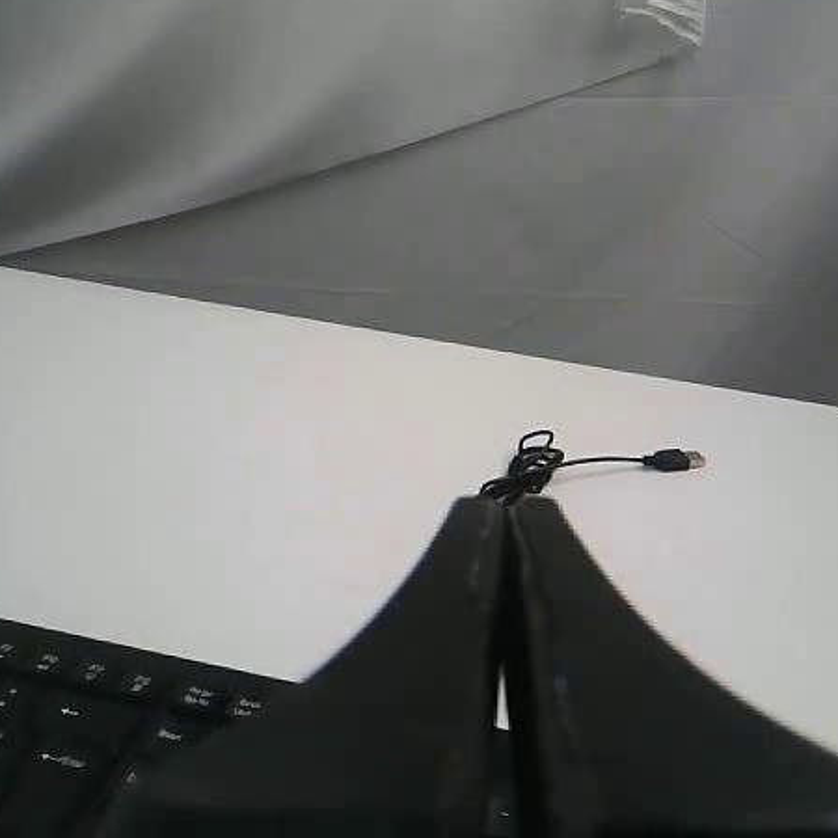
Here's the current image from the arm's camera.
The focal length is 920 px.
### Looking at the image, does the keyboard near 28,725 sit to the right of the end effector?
Nope

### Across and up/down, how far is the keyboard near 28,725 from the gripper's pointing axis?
Left by 16.3 cm, down by 16.2 cm

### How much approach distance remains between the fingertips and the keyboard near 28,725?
16.1 cm

